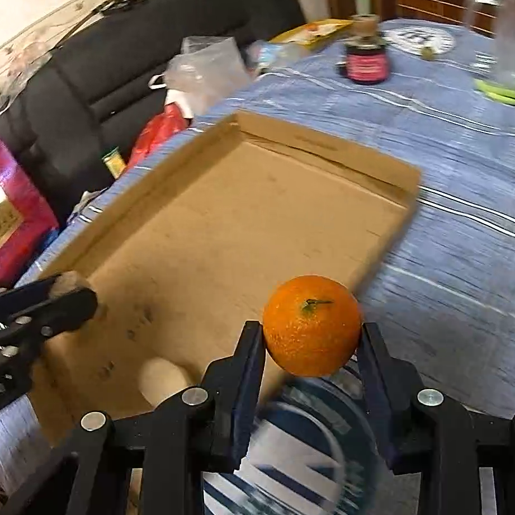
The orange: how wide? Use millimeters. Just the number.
33
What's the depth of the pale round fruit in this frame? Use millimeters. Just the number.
175
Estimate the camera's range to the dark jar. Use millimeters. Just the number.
377
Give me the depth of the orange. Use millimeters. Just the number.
106
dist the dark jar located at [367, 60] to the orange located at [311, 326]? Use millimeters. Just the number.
376
